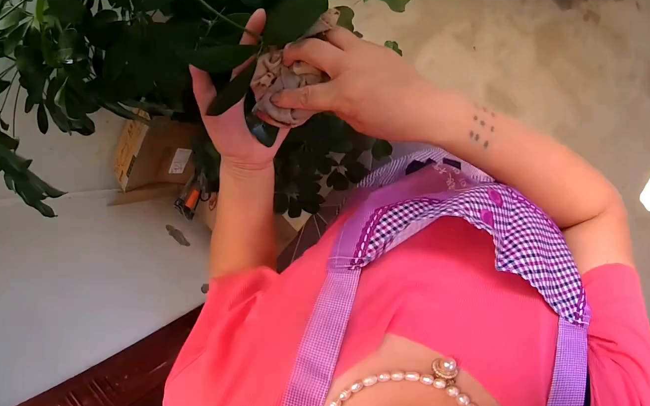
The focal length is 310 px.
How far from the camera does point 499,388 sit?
138 mm

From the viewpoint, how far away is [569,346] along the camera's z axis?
0.441 feet

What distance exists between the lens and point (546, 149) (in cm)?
20.5

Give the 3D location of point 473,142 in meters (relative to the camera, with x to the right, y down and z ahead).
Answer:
(0.120, -0.048, 0.223)

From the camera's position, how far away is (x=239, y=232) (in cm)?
33.1

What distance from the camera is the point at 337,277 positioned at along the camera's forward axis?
206 millimetres

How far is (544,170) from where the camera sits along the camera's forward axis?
0.685ft

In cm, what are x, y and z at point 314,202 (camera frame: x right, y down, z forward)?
(-2.6, -0.1, 77.6)

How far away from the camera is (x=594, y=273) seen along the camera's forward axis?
16.5 centimetres

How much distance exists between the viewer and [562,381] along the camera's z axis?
120 millimetres

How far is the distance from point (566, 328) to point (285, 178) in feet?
1.990

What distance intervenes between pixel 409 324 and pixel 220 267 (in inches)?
9.70

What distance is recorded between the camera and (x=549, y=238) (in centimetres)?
19.6

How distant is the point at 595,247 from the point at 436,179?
0.596ft

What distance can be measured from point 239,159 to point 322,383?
0.737 ft

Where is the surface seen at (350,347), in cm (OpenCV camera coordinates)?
(1.3, 9.0, 17.3)
